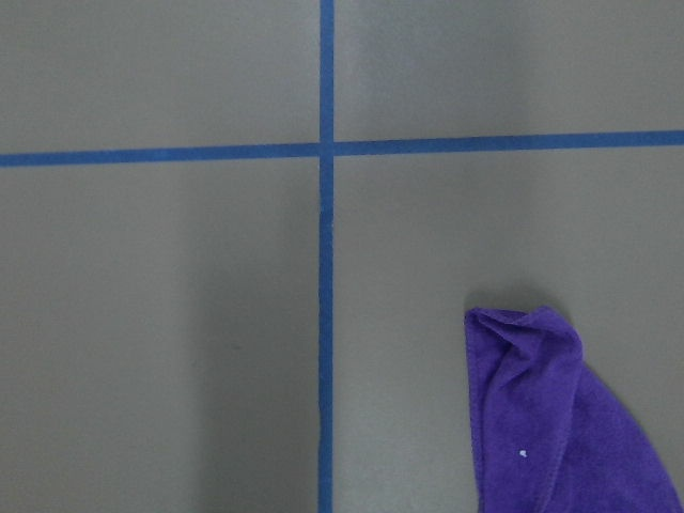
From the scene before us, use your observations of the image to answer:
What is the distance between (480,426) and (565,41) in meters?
0.26

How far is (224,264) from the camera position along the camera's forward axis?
13.71 inches

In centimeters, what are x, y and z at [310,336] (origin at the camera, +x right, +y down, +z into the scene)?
(-2.3, 5.6, 34.1)

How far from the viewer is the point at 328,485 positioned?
0.34 m

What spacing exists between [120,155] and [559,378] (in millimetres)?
337

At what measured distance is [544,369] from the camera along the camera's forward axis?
31.4cm

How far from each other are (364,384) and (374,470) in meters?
0.06

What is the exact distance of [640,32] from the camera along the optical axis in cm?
32.7

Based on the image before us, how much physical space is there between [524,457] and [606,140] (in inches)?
8.51

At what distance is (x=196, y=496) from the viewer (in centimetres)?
34.3

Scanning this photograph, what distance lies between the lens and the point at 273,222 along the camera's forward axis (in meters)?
0.35

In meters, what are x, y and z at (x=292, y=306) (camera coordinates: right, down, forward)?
(-0.035, 0.036, 0.343)

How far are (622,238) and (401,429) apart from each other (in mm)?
193

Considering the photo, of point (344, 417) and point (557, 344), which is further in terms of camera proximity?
point (344, 417)

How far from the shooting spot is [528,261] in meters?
0.33

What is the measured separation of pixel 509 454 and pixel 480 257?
13.1cm

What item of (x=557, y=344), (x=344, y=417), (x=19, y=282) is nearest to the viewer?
(x=557, y=344)

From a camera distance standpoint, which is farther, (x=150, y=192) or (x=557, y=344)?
(x=150, y=192)

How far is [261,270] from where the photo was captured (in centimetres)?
34.6

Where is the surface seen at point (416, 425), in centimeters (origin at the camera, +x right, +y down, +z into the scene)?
(4.9, 11.5, 33.2)

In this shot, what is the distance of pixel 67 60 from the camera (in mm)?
366

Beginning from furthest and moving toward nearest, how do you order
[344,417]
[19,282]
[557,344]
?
1. [19,282]
2. [344,417]
3. [557,344]

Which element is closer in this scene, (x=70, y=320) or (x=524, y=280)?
(x=524, y=280)
